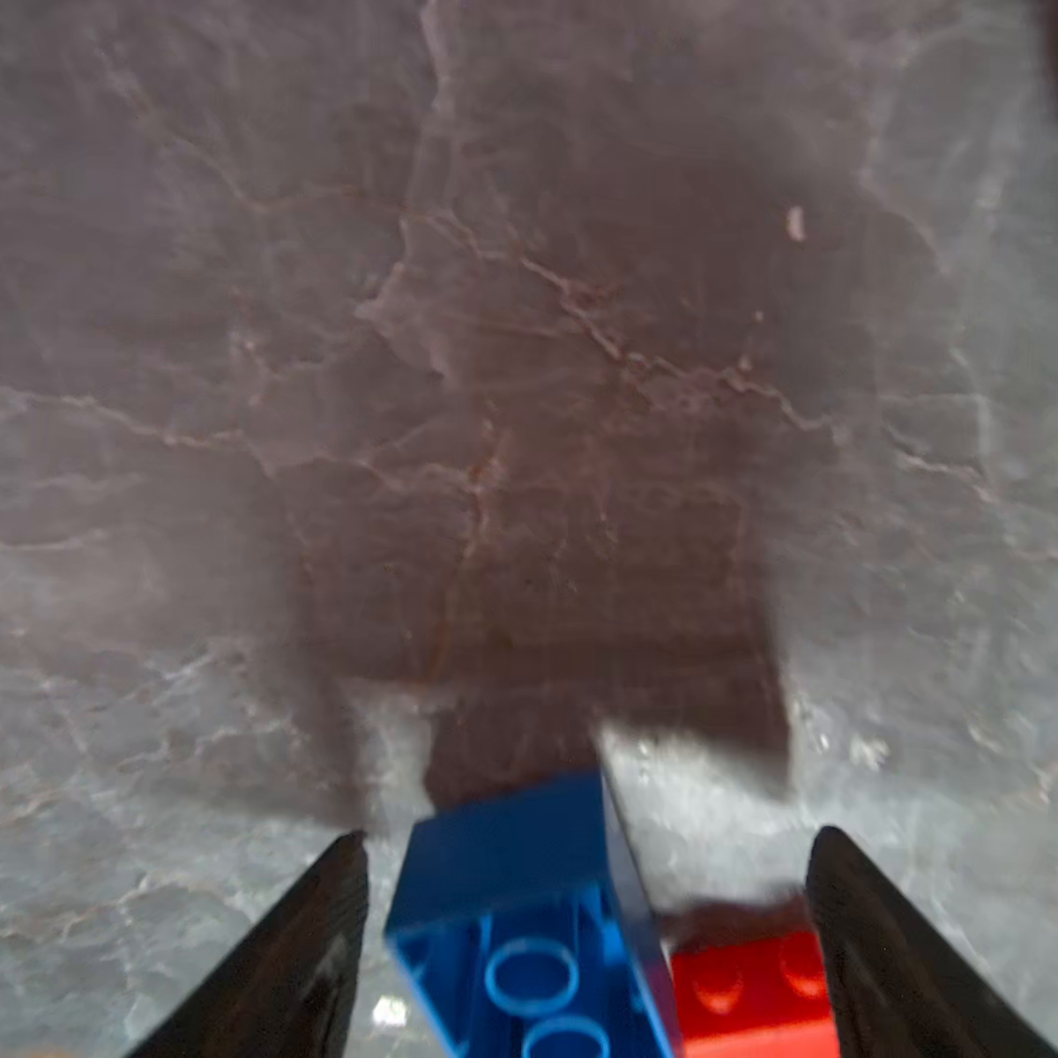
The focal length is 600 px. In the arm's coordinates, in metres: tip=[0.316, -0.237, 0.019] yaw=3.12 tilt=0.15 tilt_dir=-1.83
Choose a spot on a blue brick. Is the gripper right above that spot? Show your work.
Blue brick: at (510, 880)
Where the gripper would land: (583, 869)
Error right in the picture ≈ -0.011 m
Error up in the picture ≈ 0.009 m
Picture right, in the arm's axes = (cos(yaw), sin(yaw)) = (cos(3.12), sin(3.12)) = (-1.000, 0.022)
Picture up, in the arm's axes = (-sin(yaw), cos(yaw)) = (-0.022, -1.000)
Move = error right * picture right + error up * picture up = -0.011 * (-1.000, 0.022) + 0.009 * (-0.022, -1.000) = (0.011, -0.009) m
Target = tip + move = (0.316, -0.237) + (0.011, -0.009) = (0.327, -0.246) m
Length of the move = sqrt(0.011^2 + (-0.009)^2) = 0.014 m
Lined up (within 0.02 m)? 0.014 < 0.02, so yes
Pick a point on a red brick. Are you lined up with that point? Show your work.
Red brick: at (748, 979)
Where the gripper would land: (583, 869)
Error right in the picture ≈ 0.030 m
Error up in the picture ≈ -0.029 m
Picture right, in the arm's axes = (cos(yaw), sin(yaw)) = (cos(3.12), sin(3.12)) = (-1.000, 0.022)
Picture up, in the arm's axes = (-sin(yaw), cos(yaw)) = (-0.022, -1.000)
Move = error right * picture right + error up * picture up = 0.030 * (-1.000, 0.022) + (-0.029) * (-0.022, -1.000) = (-0.029, 0.030) m
Target = tip + move = (0.316, -0.237) + (-0.029, 0.030) = (0.287, -0.207) m
Length of the move = sqrt((-0.029)^2 + 0.030^2) = 0.042 m
Lined up (within 0.02 m)? 0.042 >= 0.02, so no
